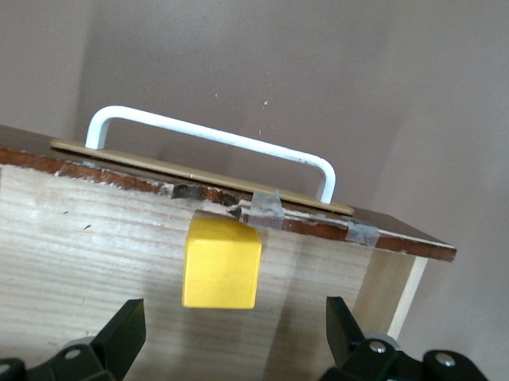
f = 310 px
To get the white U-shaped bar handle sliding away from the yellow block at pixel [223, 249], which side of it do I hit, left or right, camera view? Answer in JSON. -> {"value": "right"}
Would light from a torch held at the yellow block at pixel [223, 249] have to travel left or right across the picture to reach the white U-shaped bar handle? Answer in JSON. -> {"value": "left"}
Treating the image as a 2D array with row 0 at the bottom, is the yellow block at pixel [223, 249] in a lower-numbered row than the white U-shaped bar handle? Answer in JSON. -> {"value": "yes"}
